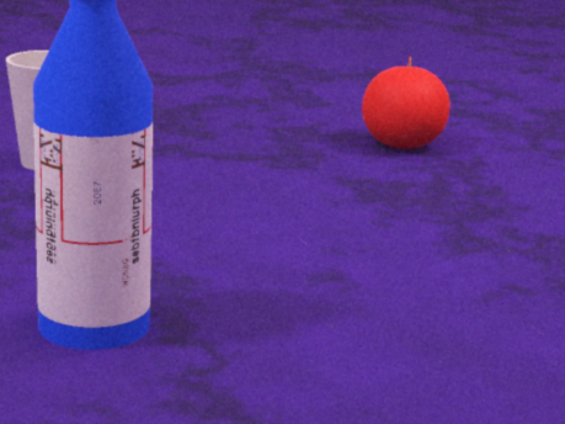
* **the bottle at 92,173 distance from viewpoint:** 666 mm
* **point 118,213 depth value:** 680 mm
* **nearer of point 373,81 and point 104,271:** Point 104,271
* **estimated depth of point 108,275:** 690 mm
